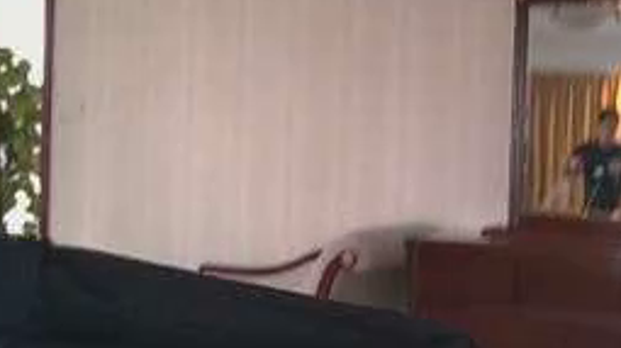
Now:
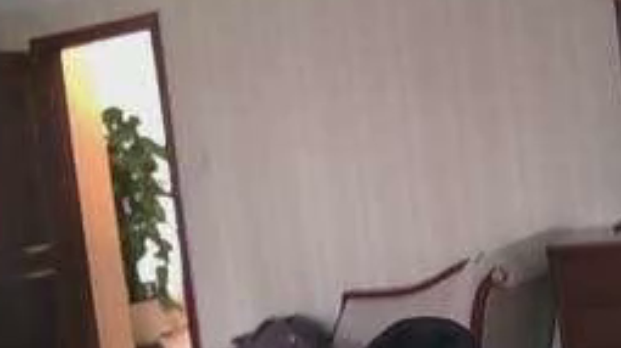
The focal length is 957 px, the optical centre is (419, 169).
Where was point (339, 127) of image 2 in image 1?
[223, 94]
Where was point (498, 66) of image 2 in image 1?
[392, 53]
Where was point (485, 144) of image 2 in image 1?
[368, 131]
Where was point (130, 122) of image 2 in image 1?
[21, 67]
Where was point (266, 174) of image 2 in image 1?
[142, 132]
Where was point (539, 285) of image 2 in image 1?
[391, 276]
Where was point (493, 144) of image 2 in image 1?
[375, 132]
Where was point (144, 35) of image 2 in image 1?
out of view
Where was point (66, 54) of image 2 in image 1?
out of view
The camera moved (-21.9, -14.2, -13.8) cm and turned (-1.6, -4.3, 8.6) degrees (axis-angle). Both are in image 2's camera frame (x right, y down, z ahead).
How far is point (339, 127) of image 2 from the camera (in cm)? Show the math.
Same point in image 1: (223, 94)
Lens distortion: small
Without the rotation = (223, 94) rotated by (1.6, 4.3, -8.6) degrees = (285, 93)
Parallax in x = 285 - 339 = -54 px
Pixels from centre = 285 - 419 = -134 px
Depth = (focal length · move right - pixels from centre · move ahead) / parallax = (957 · (-21.9) - (-134) · (-13.8)) / (-54) = (-20958.3 - 1849.2) / (-54) = -22807.5 / (-54) = 422.4 cm
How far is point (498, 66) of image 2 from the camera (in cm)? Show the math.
Same point in image 1: (392, 53)
Lens distortion: small
Without the rotation = (392, 53) rotated by (1.6, 4.3, -8.6) degrees = (445, 26)
Parallax in x = 445 - 498 = -53 px
Pixels from centre = 445 - 419 = 26 px
Depth = (focal length · move right - pixels from centre · move ahead) / parallax = (957 · (-21.9) - 26 · (-13.8)) / (-53) = (-20958.3 - (-358.8)) / (-53) = -20599.5 / (-53) = 388.7 cm
